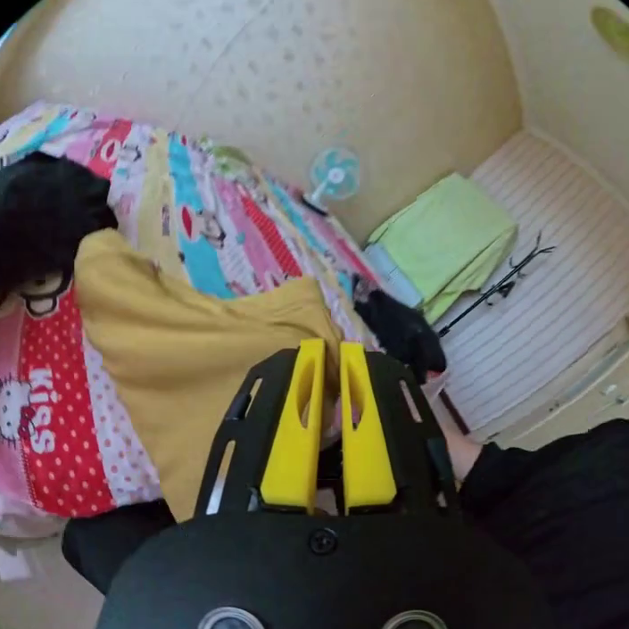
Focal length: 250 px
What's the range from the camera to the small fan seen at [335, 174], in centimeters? 147.5
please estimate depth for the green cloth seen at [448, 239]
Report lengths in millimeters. 1957
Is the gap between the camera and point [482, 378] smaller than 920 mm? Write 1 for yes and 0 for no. 0
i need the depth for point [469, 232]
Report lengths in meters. 1.864
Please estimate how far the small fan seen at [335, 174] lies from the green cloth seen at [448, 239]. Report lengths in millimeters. 1152
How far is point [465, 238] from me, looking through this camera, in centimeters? 187.8
